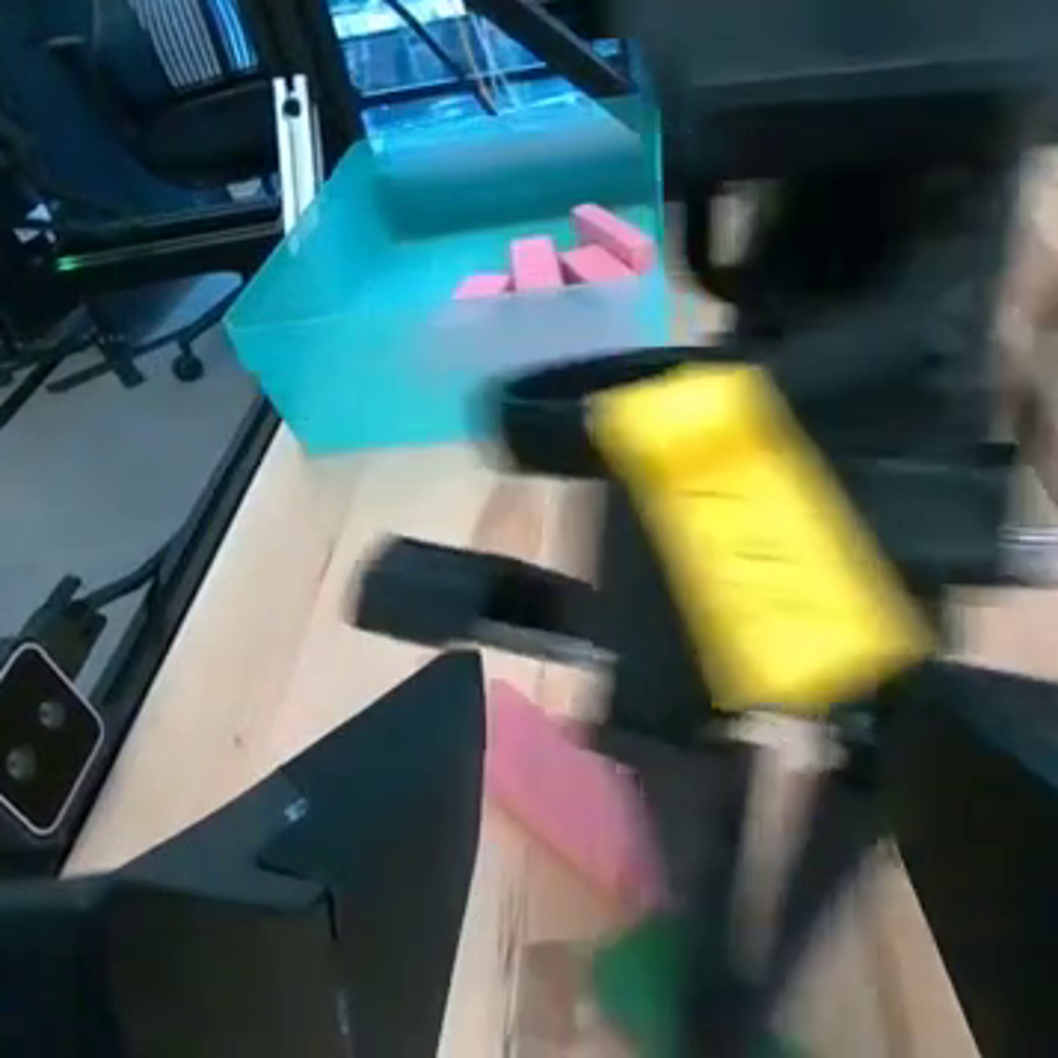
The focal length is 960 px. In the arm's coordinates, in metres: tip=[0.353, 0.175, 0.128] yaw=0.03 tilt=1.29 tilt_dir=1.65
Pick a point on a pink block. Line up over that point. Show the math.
Pink block: pixel (603, 229)
Spot straight below the gripper: below the image
Offset right in the image ≈ -0.034 m
Offset up in the image ≈ 0.435 m
Image right, in the arm's axes = (cos(yaw), sin(yaw)) = (cos(0.03), sin(0.03)) = (1.000, 0.030)
Image up, in the arm's axes = (-sin(yaw), cos(yaw)) = (-0.030, 1.000)
Move = offset right * image right + offset up * image up = -0.034 * (1.000, 0.030) + 0.435 * (-0.030, 1.000) = (-0.047, 0.434) m
Target = tip + move = (0.353, 0.175) + (-0.047, 0.434) = (0.306, 0.609) m
Length of the move = sqrt((-0.047)^2 + 0.434^2) = 0.437 m
Lined up already (within 0.02 m)? 0.437 >= 0.02, so no
